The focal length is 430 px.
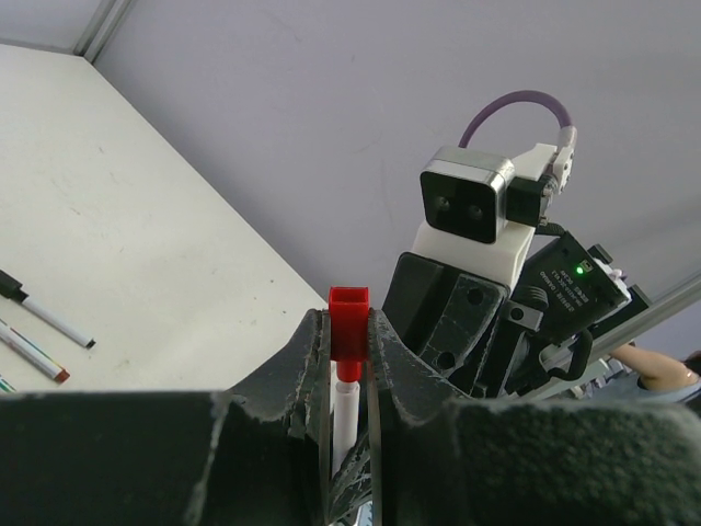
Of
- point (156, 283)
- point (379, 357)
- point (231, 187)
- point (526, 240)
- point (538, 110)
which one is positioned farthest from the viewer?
point (231, 187)

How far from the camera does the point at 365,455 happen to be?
16.7cm

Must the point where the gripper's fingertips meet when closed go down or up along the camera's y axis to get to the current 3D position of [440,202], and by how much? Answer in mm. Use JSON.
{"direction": "up", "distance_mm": 51}

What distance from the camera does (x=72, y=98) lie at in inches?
25.39

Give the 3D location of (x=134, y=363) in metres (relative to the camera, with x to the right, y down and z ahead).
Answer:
(-0.220, 0.097, 0.433)

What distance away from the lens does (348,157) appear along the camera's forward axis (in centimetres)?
74.5

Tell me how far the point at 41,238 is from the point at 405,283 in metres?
0.424

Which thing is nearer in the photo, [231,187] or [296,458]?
[296,458]

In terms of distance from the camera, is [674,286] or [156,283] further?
[674,286]

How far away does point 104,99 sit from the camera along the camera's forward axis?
2.322 ft

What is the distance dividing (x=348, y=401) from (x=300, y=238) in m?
0.672

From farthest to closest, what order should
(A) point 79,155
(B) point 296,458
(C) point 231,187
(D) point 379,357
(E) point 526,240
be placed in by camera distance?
(C) point 231,187
(A) point 79,155
(E) point 526,240
(D) point 379,357
(B) point 296,458

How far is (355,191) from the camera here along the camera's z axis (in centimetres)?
76.1

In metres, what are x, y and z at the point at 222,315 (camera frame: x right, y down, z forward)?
(-0.173, 0.064, 0.578)

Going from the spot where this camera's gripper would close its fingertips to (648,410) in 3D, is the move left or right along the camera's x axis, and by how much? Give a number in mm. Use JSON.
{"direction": "right", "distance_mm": 23}

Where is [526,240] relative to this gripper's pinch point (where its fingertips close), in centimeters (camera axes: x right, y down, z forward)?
(9.0, -3.2, 7.0)

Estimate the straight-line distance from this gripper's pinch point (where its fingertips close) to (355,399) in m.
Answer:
0.030

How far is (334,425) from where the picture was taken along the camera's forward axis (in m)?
0.163

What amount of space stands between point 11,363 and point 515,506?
43.8cm

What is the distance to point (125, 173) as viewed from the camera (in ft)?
2.036

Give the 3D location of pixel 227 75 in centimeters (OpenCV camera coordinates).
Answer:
(-21.7, -33.8, 74.9)

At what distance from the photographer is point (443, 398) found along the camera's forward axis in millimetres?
75

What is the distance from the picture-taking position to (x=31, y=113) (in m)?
0.557

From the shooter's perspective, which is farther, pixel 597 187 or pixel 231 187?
pixel 231 187

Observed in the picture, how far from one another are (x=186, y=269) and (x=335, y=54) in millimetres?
419

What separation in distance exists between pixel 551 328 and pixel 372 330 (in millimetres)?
198

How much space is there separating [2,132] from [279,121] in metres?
0.393
